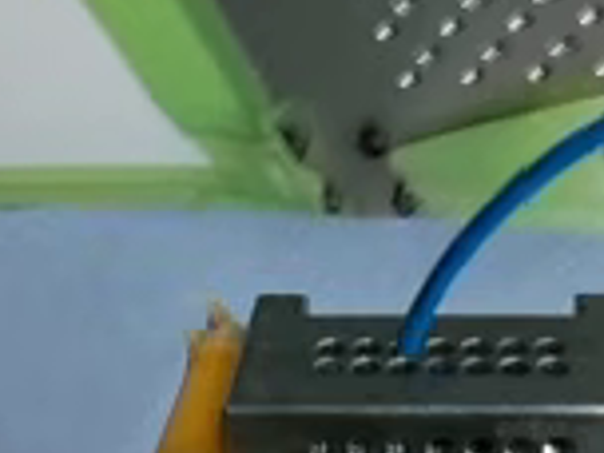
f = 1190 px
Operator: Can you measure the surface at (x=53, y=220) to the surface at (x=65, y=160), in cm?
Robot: Approx. 4.4 cm
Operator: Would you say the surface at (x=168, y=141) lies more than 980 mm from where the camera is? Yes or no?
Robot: No
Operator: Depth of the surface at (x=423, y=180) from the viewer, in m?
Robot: Approx. 0.390 m
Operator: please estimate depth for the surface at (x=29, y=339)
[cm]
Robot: Approx. 55.4 cm
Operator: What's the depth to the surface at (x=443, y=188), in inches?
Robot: Approx. 15.3 in
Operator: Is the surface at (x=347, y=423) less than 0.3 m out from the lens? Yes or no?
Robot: Yes
